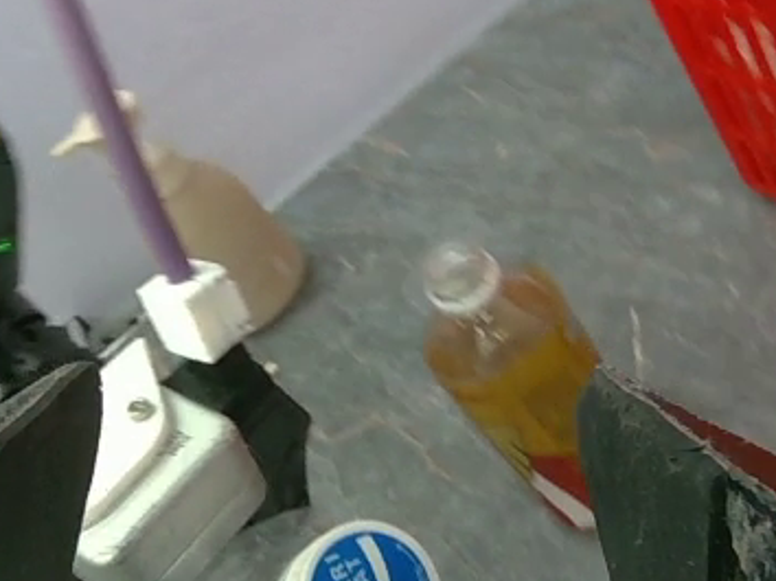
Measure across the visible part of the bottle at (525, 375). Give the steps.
Physical size ≈ 6.1 cm
Opposite edges: (474, 420), (581, 329)
Apparent size = √((581 - 474)² + (420 - 329)²) = 140 px
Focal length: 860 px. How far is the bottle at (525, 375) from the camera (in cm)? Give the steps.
Distance from the camera = focal length · physical size / apparent size = 860 · 6.1 / 140 = 37.5 cm
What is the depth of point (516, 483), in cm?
48.4
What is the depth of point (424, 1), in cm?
82.7
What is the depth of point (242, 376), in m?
0.199
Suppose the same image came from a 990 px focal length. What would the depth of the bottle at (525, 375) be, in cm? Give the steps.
Distance from the camera = focal length · physical size / apparent size = 990 · 6.1 / 140 = 43.1 cm
